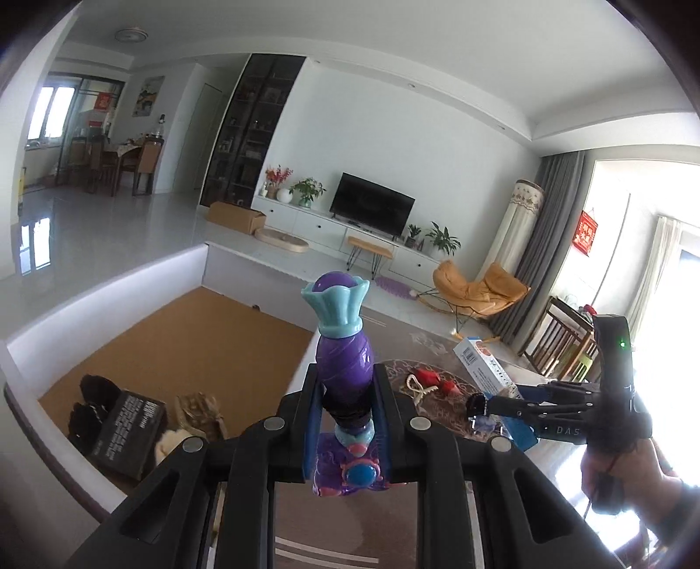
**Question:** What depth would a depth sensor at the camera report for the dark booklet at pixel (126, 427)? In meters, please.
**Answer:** 0.2 m

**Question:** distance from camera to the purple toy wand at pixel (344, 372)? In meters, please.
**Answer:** 0.1 m

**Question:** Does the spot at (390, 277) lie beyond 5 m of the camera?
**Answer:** no

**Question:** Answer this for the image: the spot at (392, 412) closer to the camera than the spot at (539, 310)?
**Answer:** yes

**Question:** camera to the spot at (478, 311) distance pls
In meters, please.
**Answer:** 2.0 m

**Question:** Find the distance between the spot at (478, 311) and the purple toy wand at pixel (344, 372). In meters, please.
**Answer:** 2.2 m

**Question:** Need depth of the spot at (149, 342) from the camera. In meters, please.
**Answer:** 0.3 m

